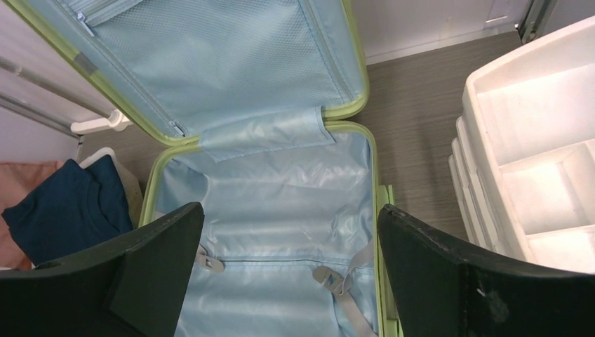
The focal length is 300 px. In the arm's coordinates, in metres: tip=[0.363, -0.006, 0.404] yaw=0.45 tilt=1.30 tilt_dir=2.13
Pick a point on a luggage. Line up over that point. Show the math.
Luggage: pixel (234, 76)
Spot straight below the gripper: (373, 270)
Error right in the image ≈ -0.159 m
Error up in the image ≈ 0.275 m
Image right, in the arm's axes = (cos(yaw), sin(yaw)) = (cos(0.45), sin(0.45)) = (0.900, 0.435)
Image up, in the arm's axes = (-sin(yaw), cos(yaw)) = (-0.435, 0.900)
Move = error right × image right + error up × image up = -0.159 × (0.900, 0.435) + 0.275 × (-0.435, 0.900) = (-0.263, 0.178) m
Target = tip + move = (0.363, -0.006) + (-0.263, 0.178) = (0.100, 0.172) m
Length of the move = √((-0.263)² + 0.178²) = 0.318 m
Lined up already (within 0.02 m)? 0.318 ≥ 0.02, so no
